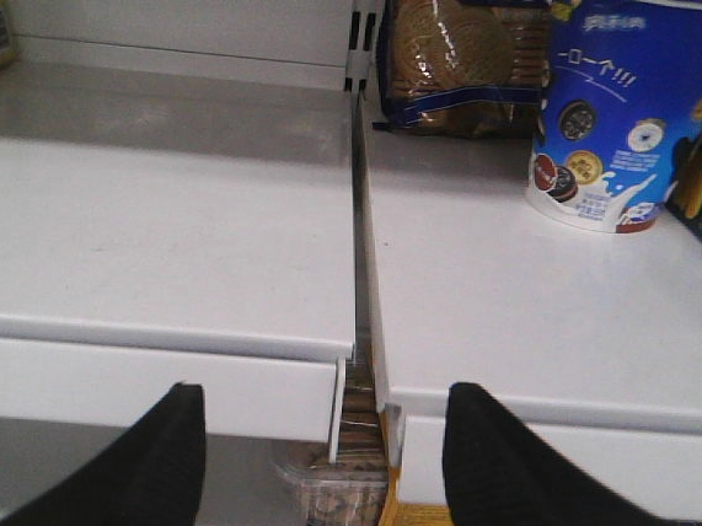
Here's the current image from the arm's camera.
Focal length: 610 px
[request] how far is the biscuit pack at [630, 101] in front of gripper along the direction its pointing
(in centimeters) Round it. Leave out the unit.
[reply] 17
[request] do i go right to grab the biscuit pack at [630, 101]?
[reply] Yes
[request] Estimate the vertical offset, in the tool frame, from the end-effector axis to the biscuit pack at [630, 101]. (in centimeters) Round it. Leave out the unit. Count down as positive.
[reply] -5
